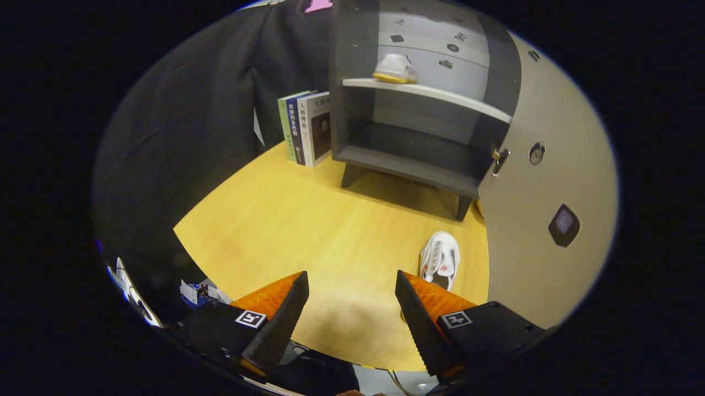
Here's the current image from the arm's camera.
Is it the case that the spot at x=233, y=100 is closer to the camera than the spot at x=495, y=175? Return a boolean.
False

Is it the case that the spot at x=443, y=249 is closer to the camera than the spot at x=363, y=320? Return a boolean.
False

Is it the case that the spot at x=362, y=140 is closer to the camera than the spot at x=356, y=253? Return a boolean.
False

Let me know the depth of the spot at x=394, y=227.
0.400 m

how far apart the spot at x=495, y=175 and the spot at x=443, y=249
0.181 m

Say how far the spot at x=363, y=320 is from the spot at x=233, y=100.
0.967 m

